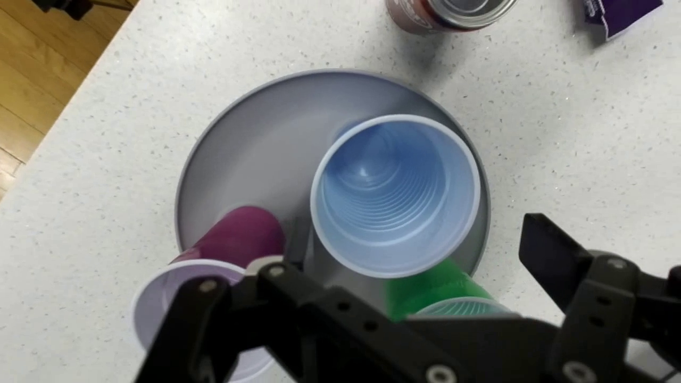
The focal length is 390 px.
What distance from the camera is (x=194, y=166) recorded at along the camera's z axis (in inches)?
12.11

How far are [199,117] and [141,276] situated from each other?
0.525 ft

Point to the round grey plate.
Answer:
(255,141)

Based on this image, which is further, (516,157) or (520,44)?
(516,157)

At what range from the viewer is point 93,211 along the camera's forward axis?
0.329 m

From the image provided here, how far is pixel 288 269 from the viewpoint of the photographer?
0.371 feet

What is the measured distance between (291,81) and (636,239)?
13.83 inches

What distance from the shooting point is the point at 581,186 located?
347mm

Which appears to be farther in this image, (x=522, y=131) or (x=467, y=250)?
(x=467, y=250)

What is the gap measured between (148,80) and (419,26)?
203mm

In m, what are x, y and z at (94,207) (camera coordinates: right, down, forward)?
(-0.210, 0.017, 0.327)

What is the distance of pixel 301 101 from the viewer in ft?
0.987

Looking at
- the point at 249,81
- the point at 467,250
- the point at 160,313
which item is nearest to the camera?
the point at 160,313

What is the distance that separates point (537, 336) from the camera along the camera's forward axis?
87mm

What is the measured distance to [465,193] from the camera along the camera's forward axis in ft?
0.721

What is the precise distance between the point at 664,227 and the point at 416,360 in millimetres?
412

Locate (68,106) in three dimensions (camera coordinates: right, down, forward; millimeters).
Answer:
(-211, -62, 298)

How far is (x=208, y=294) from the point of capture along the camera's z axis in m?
0.102
